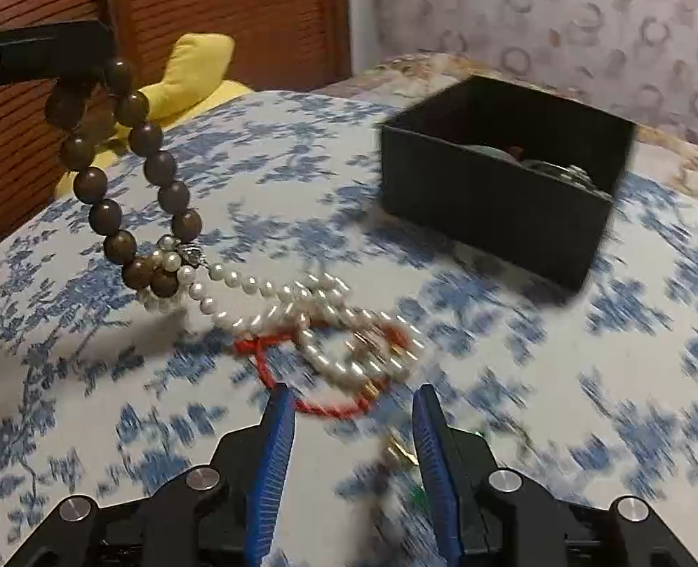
The surface at (691, 322) sits 17.8 cm from the camera.
The range from the camera to the surface at (116, 244) is 15.4 cm.
The surface at (313, 500) sits 13.8 cm from the camera.
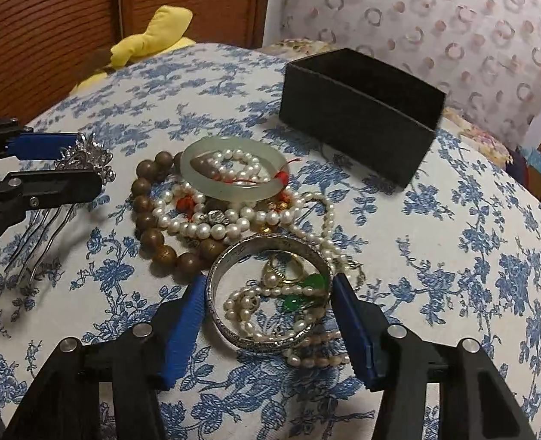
The surface at (102, 165) sits 13.1 cm from the camera.
The range from the camera to the surface at (120, 209) is 15.5 cm.
The surface at (304, 20) sits 170.4 cm from the camera.
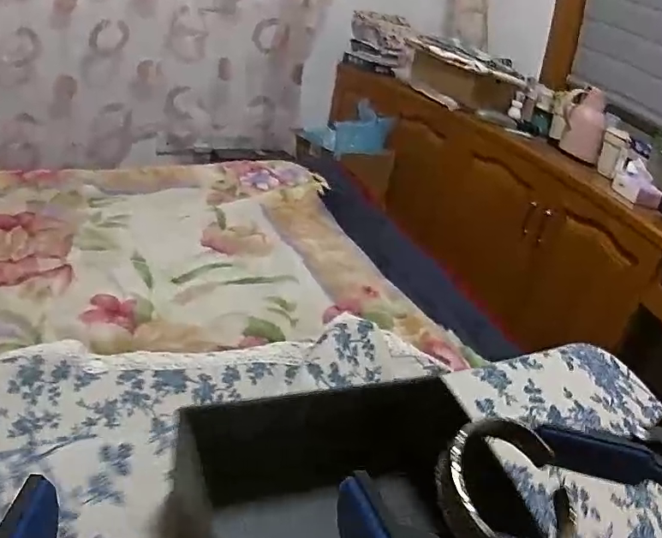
The surface at (567, 45) sits 174.9 cm from the camera.
The range from the camera to the surface at (461, 260) is 174.7 cm.
The surface at (393, 240) sits 120.9 cm from the camera.
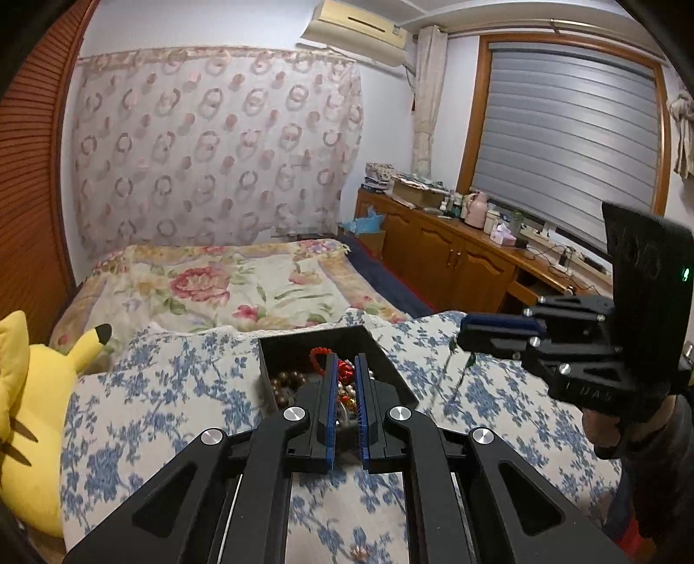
The surface at (140, 155) sits 123.1 cm from the camera.
The range from the camera to the surface at (156, 314) is 73.5 cm.
The surface at (512, 420) sits 28.2 cm from the camera.
